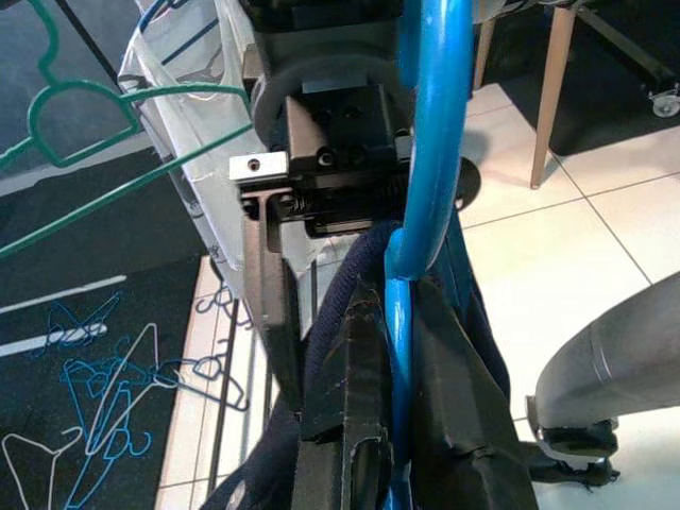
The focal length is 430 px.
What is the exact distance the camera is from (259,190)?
0.15m

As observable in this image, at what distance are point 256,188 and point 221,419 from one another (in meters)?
0.97

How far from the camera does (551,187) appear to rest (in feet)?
3.74

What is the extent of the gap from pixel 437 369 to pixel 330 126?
0.10 meters

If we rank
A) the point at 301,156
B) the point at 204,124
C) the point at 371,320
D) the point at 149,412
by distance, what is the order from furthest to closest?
the point at 149,412, the point at 204,124, the point at 301,156, the point at 371,320

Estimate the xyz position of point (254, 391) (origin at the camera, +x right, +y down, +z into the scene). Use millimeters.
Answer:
(-211, 322, 1018)

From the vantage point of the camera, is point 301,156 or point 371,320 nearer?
point 371,320

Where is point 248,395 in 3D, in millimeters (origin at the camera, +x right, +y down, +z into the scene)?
(-226, 332, 1018)

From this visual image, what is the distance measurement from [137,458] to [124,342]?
36.2 cm

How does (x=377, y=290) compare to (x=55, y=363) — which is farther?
(x=55, y=363)

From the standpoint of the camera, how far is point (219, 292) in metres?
1.28

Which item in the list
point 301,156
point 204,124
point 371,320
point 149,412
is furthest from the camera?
point 149,412

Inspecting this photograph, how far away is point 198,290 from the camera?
130.9 cm

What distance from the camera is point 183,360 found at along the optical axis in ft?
3.74

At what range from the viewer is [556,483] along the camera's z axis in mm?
756

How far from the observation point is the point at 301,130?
0.14 m

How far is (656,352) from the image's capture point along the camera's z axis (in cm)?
34.7

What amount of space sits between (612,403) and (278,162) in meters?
0.44

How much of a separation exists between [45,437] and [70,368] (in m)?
0.20

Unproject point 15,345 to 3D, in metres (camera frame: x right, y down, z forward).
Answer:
(-1.032, 0.286, 1.354)

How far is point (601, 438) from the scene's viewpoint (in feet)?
1.81

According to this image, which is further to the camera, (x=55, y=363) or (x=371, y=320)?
(x=55, y=363)

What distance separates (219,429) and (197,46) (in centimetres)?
79.1
